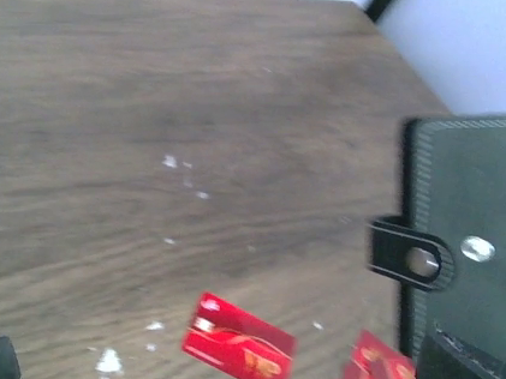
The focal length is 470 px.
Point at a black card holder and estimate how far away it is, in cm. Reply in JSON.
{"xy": [487, 248], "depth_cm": 18.3}
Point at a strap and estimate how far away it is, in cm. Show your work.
Location: (417, 259)
Edges: (370, 238), (454, 271)
Apparent size = sqrt((454 - 370)^2 + (271 - 238)^2) = 90 px
Real size: about 3.4 cm
Distance from the camera = focal length * real size / apparent size = 470 * 3.4 / 90 = 17.8 cm
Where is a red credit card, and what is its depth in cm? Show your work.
Location: (232, 341)
Edges: (191, 319), (290, 368)
Apparent size = sqrt((290 - 191)^2 + (368 - 319)^2) = 110 px
Real size: about 8.6 cm
Distance from the camera = focal length * real size / apparent size = 470 * 8.6 / 110 = 36.7 cm
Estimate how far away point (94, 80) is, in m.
0.473
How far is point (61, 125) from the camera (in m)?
0.423
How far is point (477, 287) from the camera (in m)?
0.186
